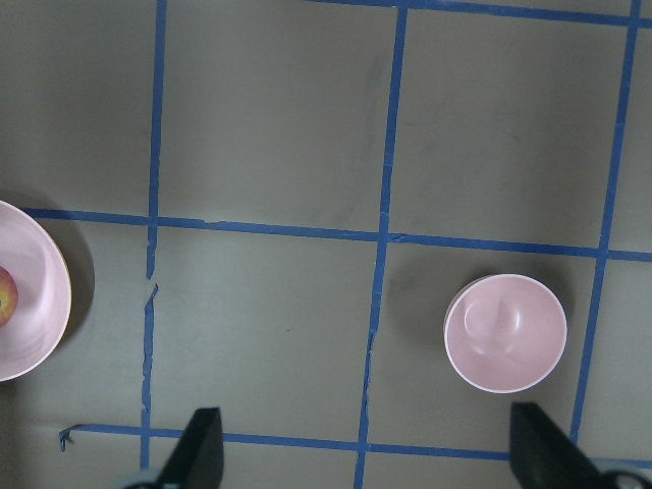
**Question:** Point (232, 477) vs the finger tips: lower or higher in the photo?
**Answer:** Lower

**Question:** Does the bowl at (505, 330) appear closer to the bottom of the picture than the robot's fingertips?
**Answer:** No

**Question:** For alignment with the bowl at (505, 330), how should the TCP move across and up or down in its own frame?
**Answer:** Right 17.7 cm, then down 7.0 cm

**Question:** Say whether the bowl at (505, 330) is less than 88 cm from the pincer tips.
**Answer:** Yes

